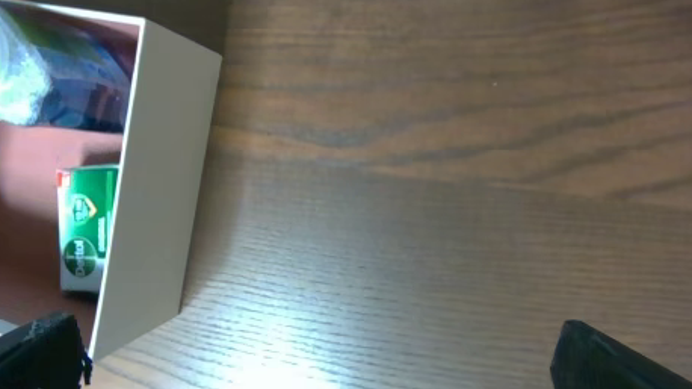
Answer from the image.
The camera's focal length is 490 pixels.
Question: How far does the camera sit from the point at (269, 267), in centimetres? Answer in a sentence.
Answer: The estimated depth of the point at (269, 267) from the camera is 33.2cm.

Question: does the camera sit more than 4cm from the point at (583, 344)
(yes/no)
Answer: yes

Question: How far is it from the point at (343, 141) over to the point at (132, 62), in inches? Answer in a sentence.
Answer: The point at (343, 141) and the point at (132, 62) are 6.3in apart.

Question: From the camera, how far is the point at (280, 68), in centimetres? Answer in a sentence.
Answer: Looking through the camera, the point at (280, 68) is about 32.2cm away.

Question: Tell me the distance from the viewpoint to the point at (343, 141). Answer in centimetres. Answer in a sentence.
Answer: Along the camera's viewing axis, the point at (343, 141) is 31.7cm out.

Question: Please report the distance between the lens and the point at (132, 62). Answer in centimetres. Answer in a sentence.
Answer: In this image, the depth of the point at (132, 62) is roughly 33.2cm.

